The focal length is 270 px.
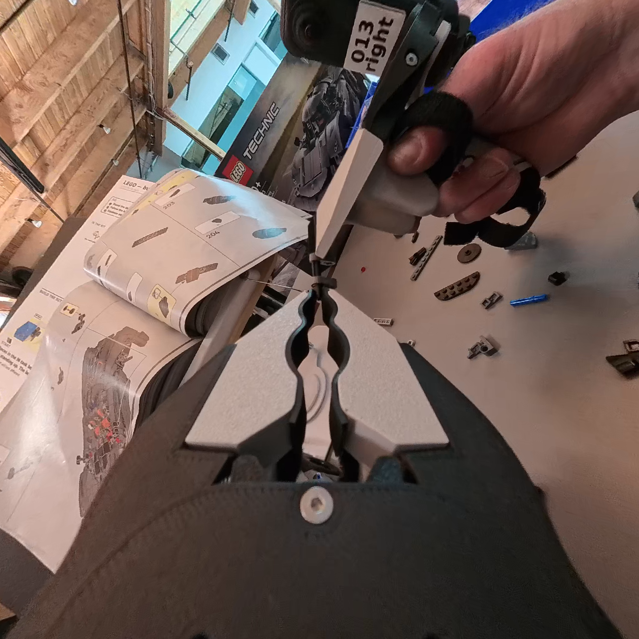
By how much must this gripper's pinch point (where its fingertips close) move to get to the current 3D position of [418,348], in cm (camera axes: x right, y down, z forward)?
(10.6, 4.7, 13.6)

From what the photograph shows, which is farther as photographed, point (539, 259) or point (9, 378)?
point (9, 378)

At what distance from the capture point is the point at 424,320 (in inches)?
11.73

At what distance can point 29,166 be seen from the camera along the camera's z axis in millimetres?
3827

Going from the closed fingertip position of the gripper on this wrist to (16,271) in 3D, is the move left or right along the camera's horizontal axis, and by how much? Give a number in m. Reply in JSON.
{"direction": "left", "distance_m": 4.744}

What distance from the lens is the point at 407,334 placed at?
12.15 inches

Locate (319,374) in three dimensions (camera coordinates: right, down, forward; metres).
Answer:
(0.000, 0.081, 0.396)

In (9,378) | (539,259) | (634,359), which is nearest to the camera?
(634,359)

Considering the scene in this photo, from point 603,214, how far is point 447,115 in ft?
0.575

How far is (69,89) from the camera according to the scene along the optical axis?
3861mm

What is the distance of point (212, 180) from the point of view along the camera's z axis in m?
0.381

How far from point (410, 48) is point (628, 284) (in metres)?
0.199

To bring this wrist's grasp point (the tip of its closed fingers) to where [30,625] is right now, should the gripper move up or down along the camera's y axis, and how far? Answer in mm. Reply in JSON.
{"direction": "down", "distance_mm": 61}

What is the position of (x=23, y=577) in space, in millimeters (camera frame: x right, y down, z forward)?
(-288, 251, 261)

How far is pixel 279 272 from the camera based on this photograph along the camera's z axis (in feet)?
3.099

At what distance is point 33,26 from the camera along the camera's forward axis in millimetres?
2990

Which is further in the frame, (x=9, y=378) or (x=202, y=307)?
(x=9, y=378)

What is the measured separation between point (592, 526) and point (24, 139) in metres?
5.889

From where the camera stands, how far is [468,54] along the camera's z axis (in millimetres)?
137

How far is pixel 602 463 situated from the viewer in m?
0.151

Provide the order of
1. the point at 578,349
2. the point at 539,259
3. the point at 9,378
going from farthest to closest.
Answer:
the point at 9,378 → the point at 539,259 → the point at 578,349

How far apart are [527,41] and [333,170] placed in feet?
1.458

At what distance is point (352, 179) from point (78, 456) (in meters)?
0.354

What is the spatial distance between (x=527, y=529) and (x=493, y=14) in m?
0.480

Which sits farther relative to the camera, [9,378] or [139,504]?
[9,378]

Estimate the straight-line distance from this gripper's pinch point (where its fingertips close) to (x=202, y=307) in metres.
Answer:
0.166

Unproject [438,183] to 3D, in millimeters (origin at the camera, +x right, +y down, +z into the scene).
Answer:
(68, -78, 154)
